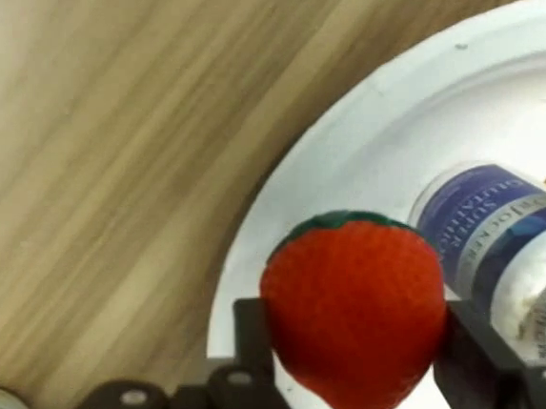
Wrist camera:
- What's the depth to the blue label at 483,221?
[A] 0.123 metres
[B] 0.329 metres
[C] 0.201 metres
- [C]
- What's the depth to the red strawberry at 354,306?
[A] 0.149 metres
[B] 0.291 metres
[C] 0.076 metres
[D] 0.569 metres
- [A]
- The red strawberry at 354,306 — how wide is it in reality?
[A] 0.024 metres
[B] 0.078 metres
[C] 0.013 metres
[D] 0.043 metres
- [D]
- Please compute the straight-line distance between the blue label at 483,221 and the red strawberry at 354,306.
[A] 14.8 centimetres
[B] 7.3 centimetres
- [B]
